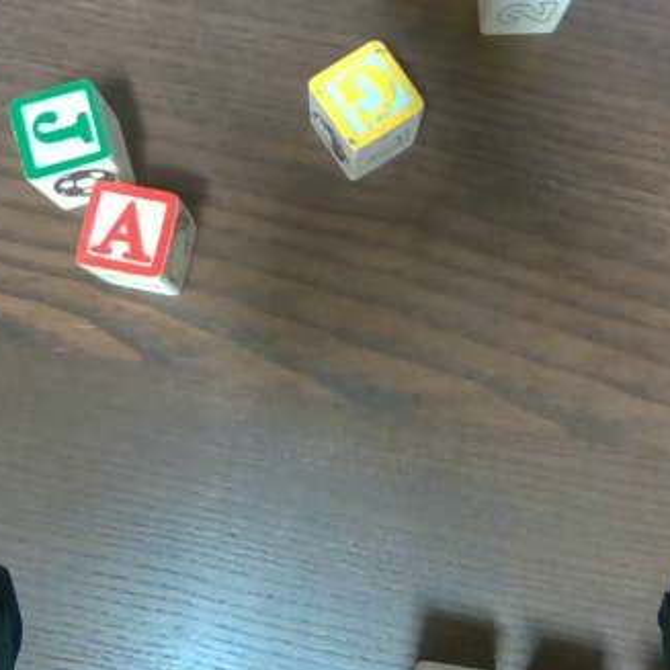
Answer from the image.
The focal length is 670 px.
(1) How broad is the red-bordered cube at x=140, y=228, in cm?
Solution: 3.6 cm.
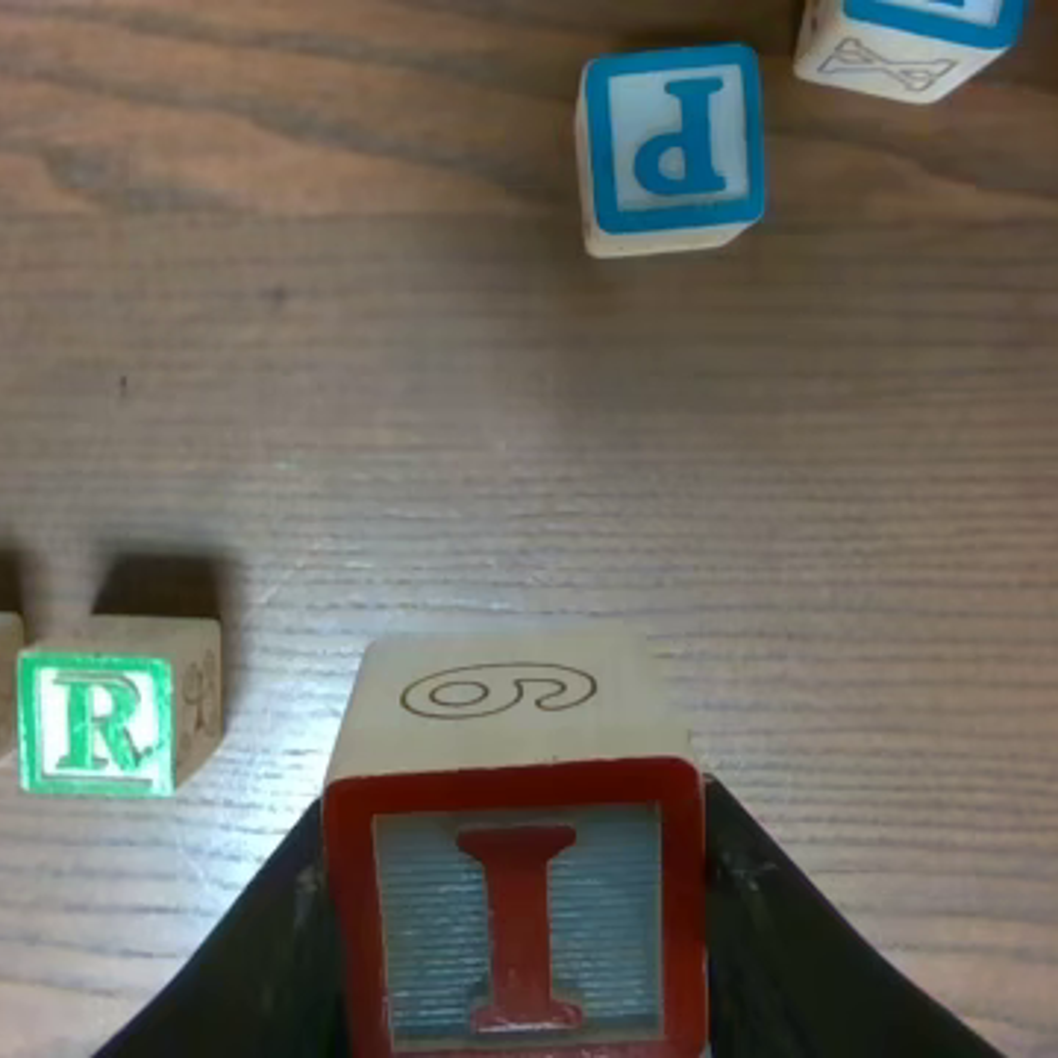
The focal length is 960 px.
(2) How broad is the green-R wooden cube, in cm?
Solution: 3.8 cm.
